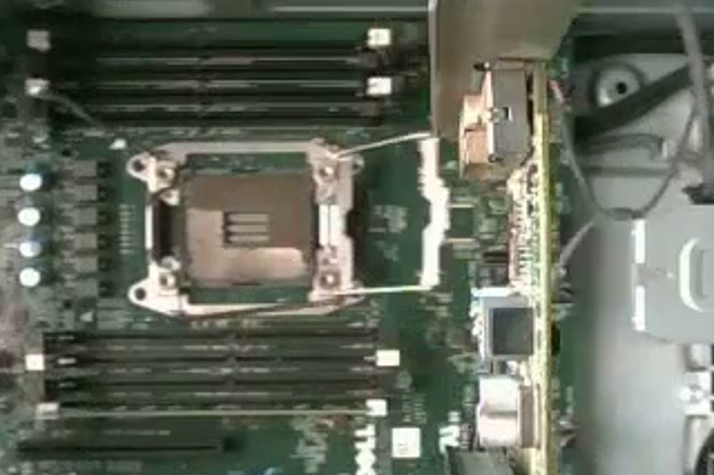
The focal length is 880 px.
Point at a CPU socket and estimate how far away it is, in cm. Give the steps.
Location: (246, 217)
Edges: (147, 229), (347, 226)
Size in the image = √((347 − 147)² + (229 − 226)²) = 200 px
True size ≈ 8.7 cm
Distance from the camera = focal length × true size / size in the image = 880 × 8.7 / 200 = 38.3 cm
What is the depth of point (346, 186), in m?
0.371
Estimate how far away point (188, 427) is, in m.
0.382
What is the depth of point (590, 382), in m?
0.401
